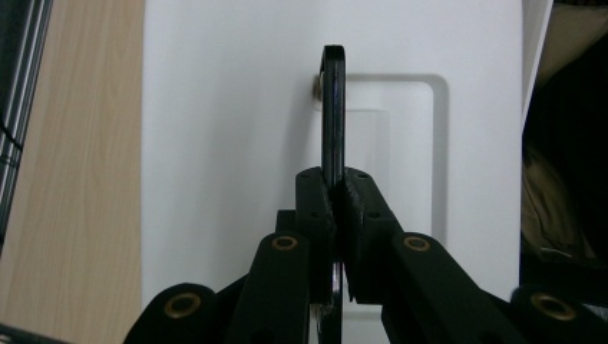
Between pixel 267,27 and pixel 60,204, what's closest to the camera?
a: pixel 267,27
b: pixel 60,204
Answer: a
Between pixel 488,230 and pixel 38,240, what's closest to the camera?
a: pixel 38,240
b: pixel 488,230
Answer: b
How far is pixel 405,76 from me, looking through this camera?
a: 27.3 cm
b: 16.8 cm
c: 10.3 cm
d: 6.4 cm
Answer: b
